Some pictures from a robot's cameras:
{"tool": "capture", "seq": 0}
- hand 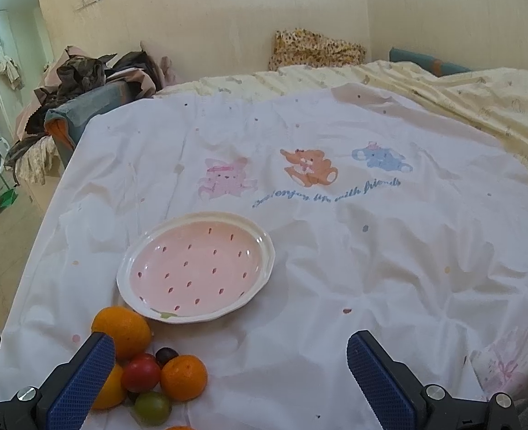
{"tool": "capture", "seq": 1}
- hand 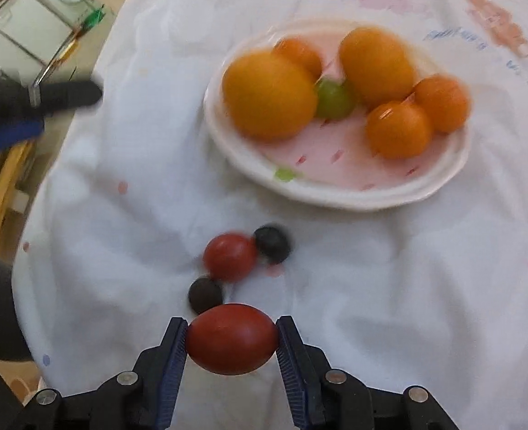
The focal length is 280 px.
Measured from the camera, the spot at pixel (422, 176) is 0.155 m away.
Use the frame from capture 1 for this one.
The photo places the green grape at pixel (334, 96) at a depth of 0.185 m.
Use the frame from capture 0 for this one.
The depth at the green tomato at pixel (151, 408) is 0.181 m.
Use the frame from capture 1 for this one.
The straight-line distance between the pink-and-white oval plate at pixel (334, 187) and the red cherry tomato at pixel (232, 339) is 0.107 m.
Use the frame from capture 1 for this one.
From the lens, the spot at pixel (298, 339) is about 0.096 m away.
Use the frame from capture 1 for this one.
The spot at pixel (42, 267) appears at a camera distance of 0.193 m.
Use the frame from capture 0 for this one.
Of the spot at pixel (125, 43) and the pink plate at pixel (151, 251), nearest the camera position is the pink plate at pixel (151, 251).
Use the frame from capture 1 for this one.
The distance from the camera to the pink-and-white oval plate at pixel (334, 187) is 0.167 m.
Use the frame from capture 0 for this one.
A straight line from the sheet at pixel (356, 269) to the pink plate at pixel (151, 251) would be 0.275 m long.
